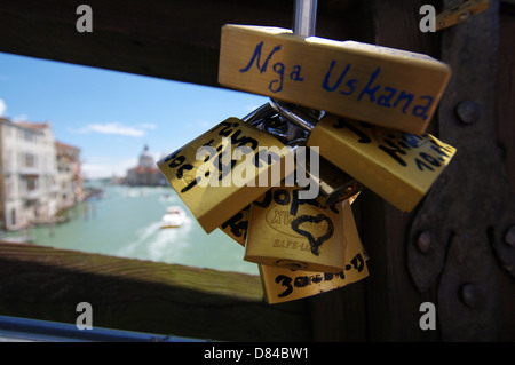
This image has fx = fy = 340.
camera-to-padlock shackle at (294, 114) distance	9.2 centimeters
